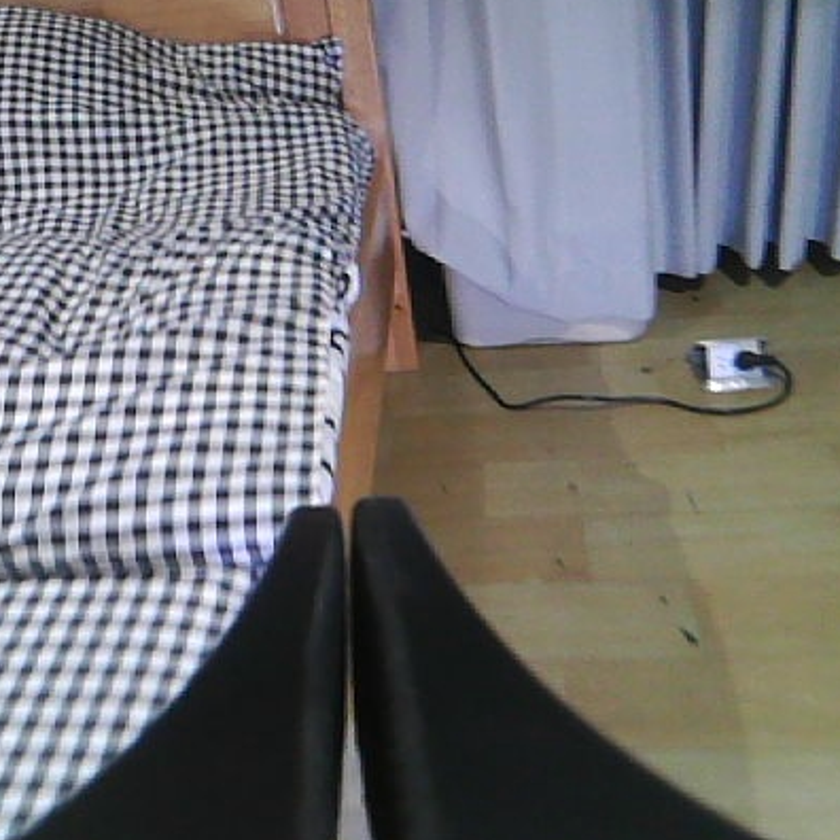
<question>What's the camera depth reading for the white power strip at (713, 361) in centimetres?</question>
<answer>171.6 centimeters</answer>
